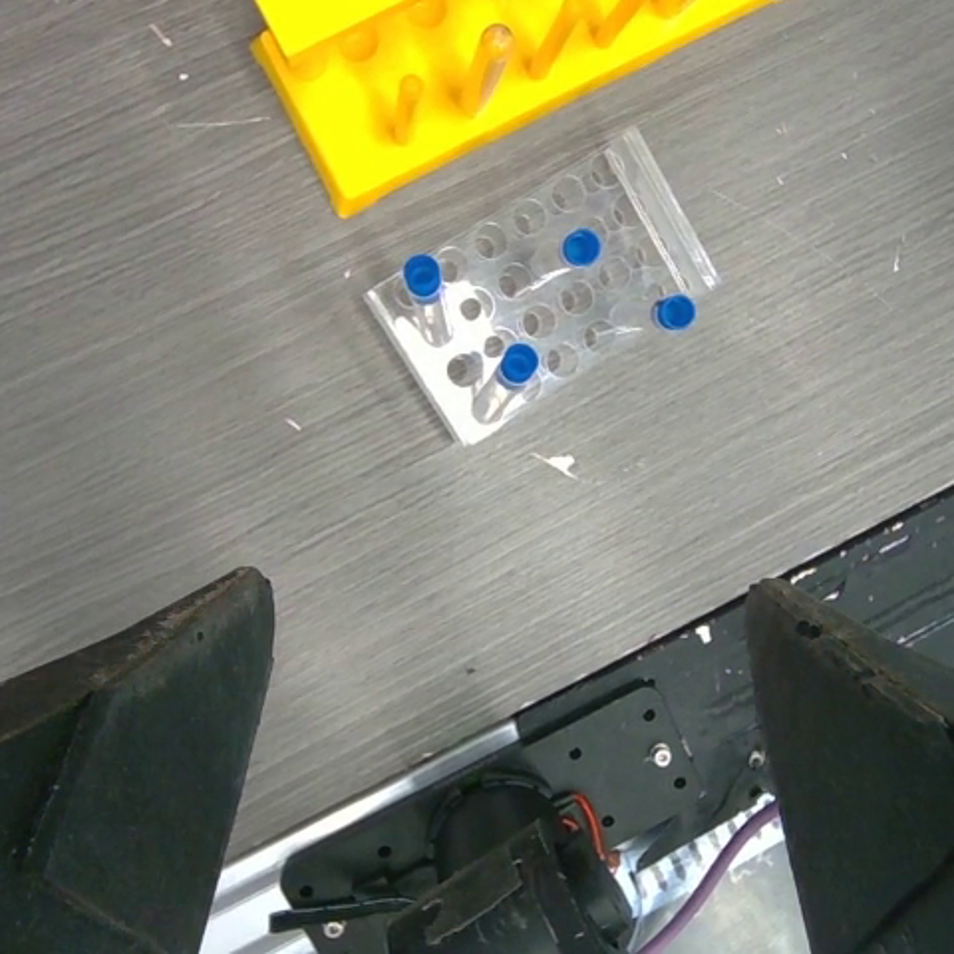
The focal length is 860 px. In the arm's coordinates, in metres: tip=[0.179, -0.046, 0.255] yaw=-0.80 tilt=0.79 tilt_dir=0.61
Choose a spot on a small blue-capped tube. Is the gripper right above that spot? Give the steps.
Small blue-capped tube: at (511, 366)
Going straight down, the gripper lands at: (430, 469)
Gap right in the picture ~ 0.026 m
Gap up in the picture ~ 0.044 m
Picture right, in the arm's axes = (cos(yaw), sin(yaw)) = (cos(-0.80), sin(-0.80)) = (0.697, -0.717)
Picture up, in the arm's axes = (-sin(yaw), cos(yaw)) = (0.717, 0.697)
Move = gap right * picture right + gap up * picture up = 0.026 * (0.697, -0.717) + 0.044 * (0.717, 0.697) = (0.050, 0.012) m
New position = tip + move = (0.179, -0.046) + (0.050, 0.012) = (0.229, -0.034) m
Distance to move = sqrt(0.050**2 + 0.012**2) = 0.051 m
Lined up (within 0.02 m)? 0.051 >= 0.02, so no
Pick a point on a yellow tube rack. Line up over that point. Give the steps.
Yellow tube rack: at (406, 80)
Going straight down, the gripper lands at: (430, 469)
Gap right in the picture ~ -0.011 m
Gap up in the picture ~ 0.142 m
Picture right, in the arm's axes = (cos(yaw), sin(yaw)) = (cos(-0.80), sin(-0.80)) = (0.697, -0.717)
Picture up, in the arm's axes = (-sin(yaw), cos(yaw)) = (0.717, 0.697)
Move = gap right * picture right + gap up * picture up = -0.011 * (0.697, -0.717) + 0.142 * (0.717, 0.697) = (0.094, 0.107) m
New position = tip + move = (0.179, -0.046) + (0.094, 0.107) = (0.273, 0.061) m
Distance to move = sqrt(0.094**2 + 0.107**2) = 0.142 m
Lined up before the move (within 0.02 m)? 0.142 >= 0.02, so no
